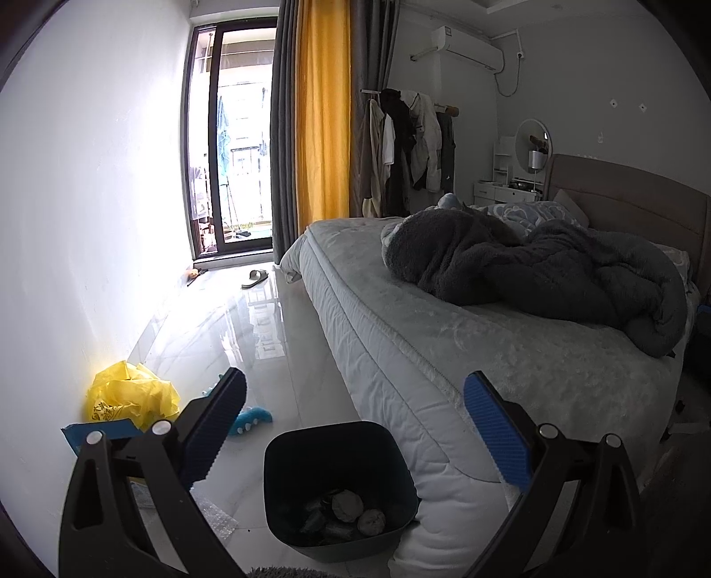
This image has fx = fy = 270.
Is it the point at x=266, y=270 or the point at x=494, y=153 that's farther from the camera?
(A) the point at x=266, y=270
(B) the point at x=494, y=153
(B) the point at x=494, y=153

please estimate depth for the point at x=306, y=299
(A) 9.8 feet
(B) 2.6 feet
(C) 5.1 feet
(C) 5.1 feet

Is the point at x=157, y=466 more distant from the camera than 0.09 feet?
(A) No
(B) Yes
(B) Yes

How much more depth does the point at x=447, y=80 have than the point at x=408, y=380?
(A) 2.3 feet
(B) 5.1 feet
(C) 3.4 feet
(B) 5.1 feet

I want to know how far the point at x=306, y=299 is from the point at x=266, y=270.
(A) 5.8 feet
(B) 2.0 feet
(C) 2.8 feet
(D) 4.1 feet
(B) 2.0 feet

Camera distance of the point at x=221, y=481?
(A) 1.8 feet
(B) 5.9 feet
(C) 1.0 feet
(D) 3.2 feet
(A) 1.8 feet

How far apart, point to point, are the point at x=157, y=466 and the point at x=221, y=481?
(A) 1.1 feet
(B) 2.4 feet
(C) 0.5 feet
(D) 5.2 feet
(B) 2.4 feet

